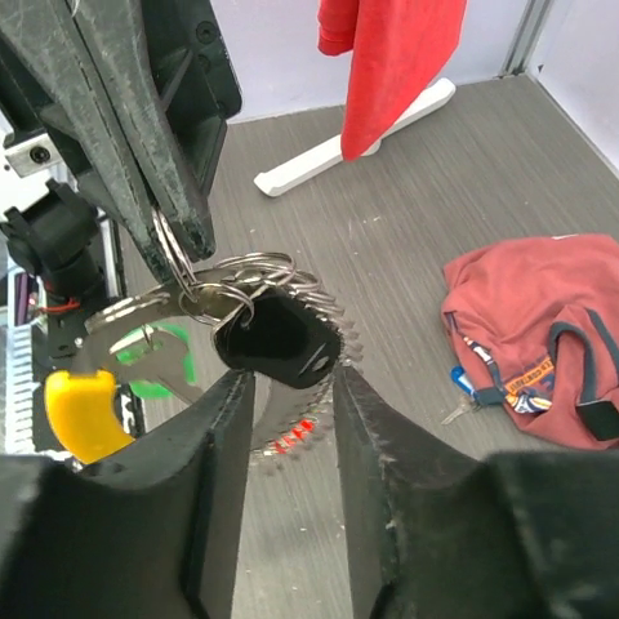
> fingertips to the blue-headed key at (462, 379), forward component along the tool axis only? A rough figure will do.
21 centimeters
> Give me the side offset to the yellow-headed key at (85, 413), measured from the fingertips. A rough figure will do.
left by 6 centimeters
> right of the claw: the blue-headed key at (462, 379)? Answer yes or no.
yes
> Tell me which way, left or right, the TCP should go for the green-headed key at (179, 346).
left
